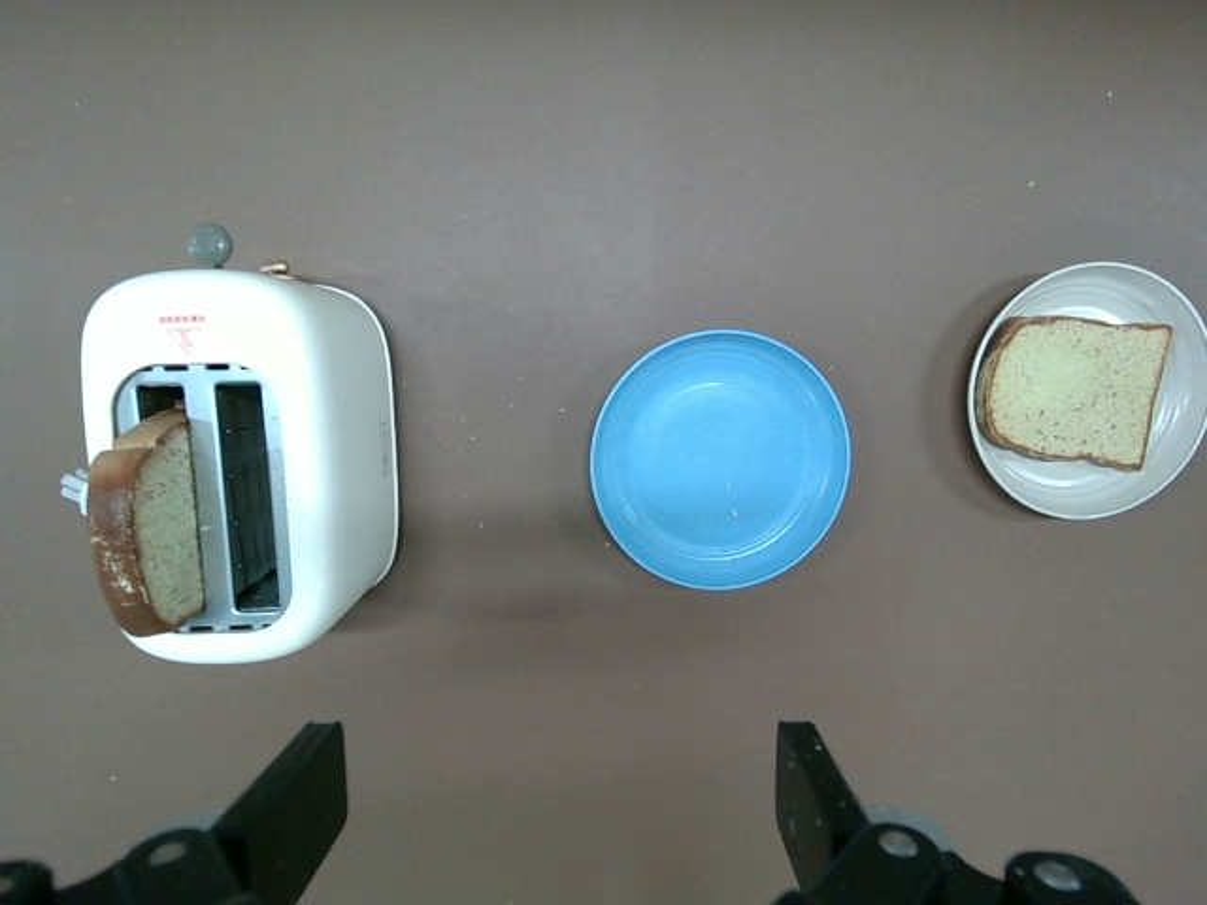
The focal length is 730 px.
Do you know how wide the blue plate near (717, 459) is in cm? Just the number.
20.1
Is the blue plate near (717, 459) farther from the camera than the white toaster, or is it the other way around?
blue plate
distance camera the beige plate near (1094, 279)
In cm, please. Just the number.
55.7
